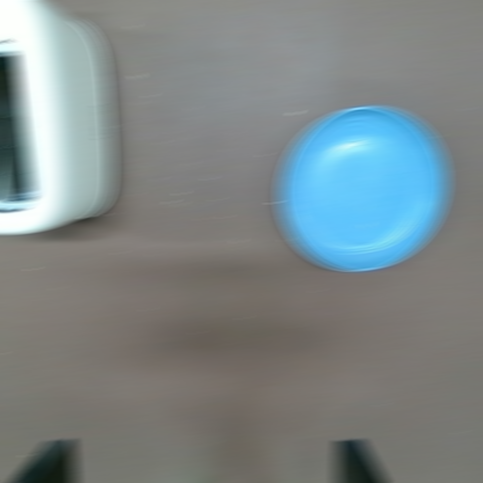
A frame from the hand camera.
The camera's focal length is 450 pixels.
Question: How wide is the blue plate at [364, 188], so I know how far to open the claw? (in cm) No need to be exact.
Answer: about 20 cm

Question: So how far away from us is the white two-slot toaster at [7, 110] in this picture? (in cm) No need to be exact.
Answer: about 42 cm

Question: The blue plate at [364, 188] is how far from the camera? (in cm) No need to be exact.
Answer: about 56 cm

